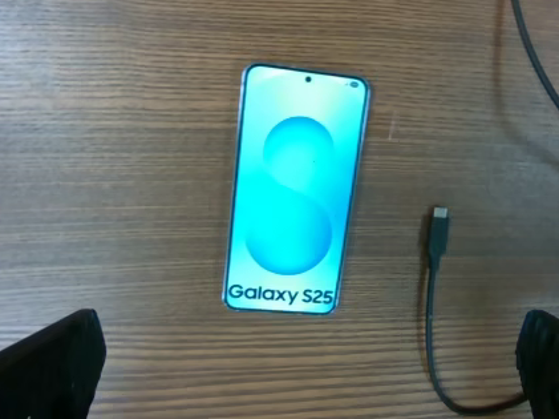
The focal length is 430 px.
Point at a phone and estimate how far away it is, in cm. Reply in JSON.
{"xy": [304, 107], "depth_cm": 24.1}
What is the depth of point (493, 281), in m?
0.292
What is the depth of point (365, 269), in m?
0.276
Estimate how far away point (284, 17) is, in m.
0.237
